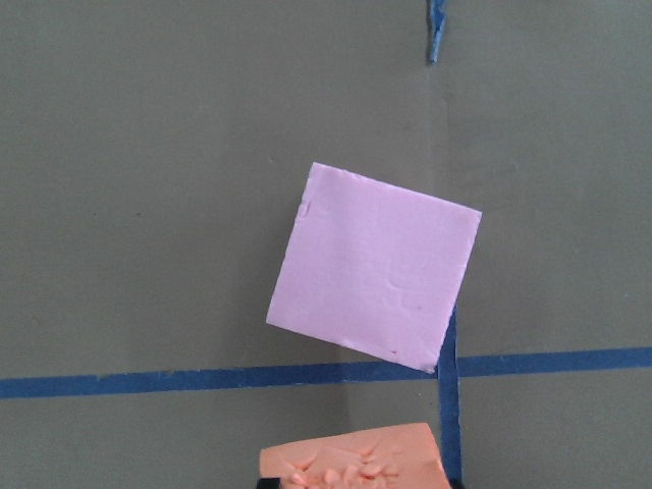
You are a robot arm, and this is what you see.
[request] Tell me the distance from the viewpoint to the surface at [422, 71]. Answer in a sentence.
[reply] Its depth is about 222 millimeters.
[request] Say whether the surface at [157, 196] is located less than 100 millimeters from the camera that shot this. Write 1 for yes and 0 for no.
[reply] 0
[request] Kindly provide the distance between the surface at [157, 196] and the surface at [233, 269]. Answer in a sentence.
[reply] That's roughly 50 millimeters.
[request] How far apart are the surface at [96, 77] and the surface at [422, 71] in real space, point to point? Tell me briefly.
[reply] approx 153 millimeters
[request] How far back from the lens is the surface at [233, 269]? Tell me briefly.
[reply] Estimated at 226 millimeters.
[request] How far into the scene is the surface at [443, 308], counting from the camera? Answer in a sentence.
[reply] The depth is 166 millimeters.
